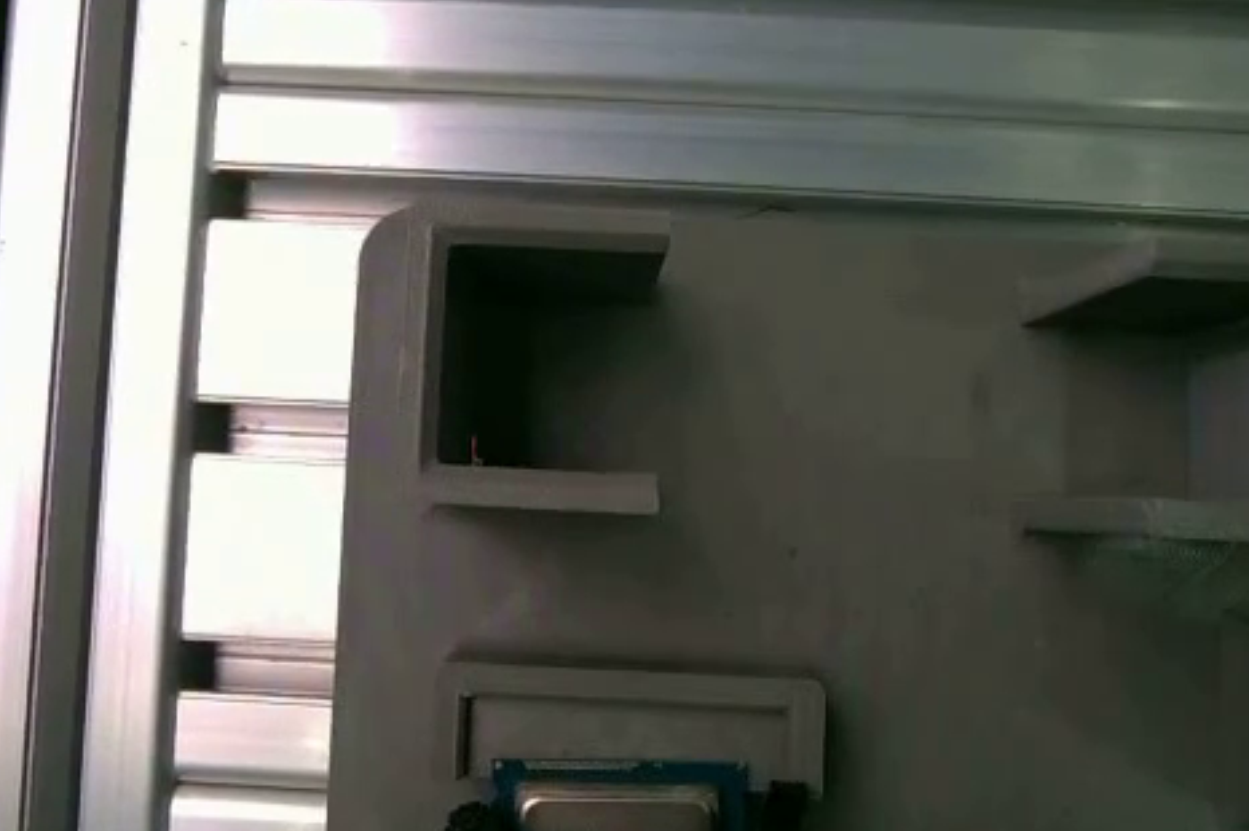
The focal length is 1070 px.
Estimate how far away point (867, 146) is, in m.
0.184
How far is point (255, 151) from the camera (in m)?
0.186
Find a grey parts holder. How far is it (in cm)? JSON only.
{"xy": [1239, 400], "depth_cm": 15.9}
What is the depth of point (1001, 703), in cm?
17.1
